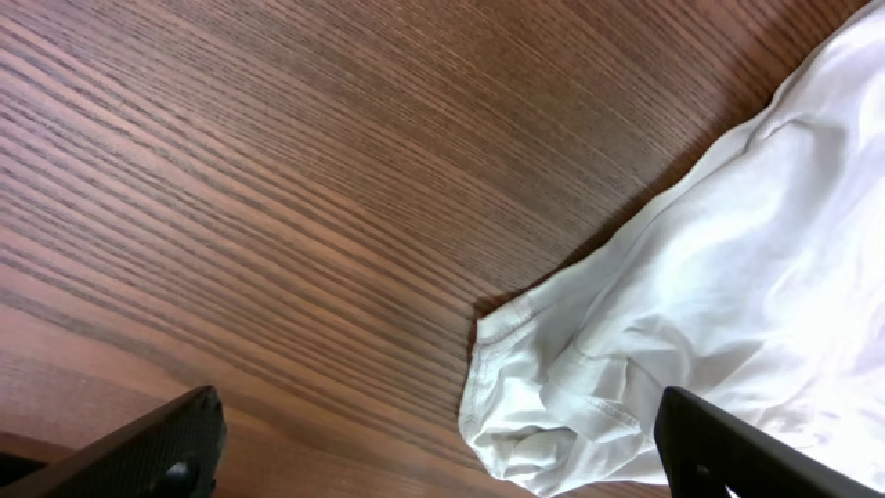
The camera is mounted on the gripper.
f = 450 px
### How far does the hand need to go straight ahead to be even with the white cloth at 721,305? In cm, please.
11.1 centimeters

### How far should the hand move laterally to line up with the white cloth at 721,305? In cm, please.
right: 13.4 centimeters

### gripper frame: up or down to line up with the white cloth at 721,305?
down

